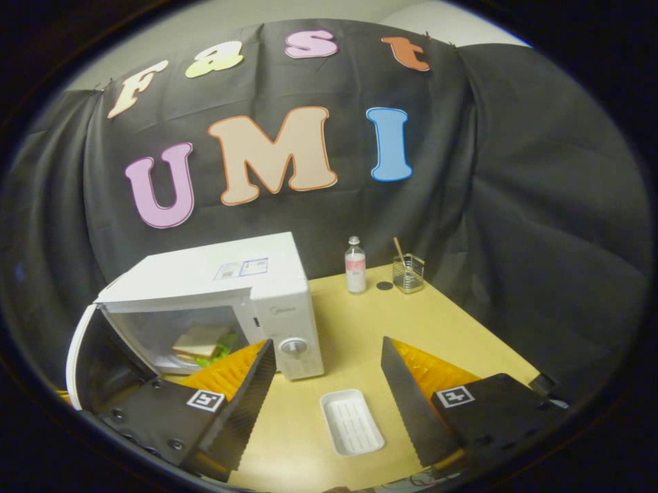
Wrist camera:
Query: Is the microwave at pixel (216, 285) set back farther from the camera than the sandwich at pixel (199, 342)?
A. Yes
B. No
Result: B
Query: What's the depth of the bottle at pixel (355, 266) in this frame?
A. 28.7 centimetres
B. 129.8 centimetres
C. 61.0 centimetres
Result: C
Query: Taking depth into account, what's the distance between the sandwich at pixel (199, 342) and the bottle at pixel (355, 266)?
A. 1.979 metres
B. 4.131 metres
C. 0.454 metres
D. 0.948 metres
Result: C
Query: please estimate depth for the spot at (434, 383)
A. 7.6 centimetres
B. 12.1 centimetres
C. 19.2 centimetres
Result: A
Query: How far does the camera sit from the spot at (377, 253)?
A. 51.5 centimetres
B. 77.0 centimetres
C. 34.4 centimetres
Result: B
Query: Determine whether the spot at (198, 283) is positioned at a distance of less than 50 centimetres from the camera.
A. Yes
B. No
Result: A
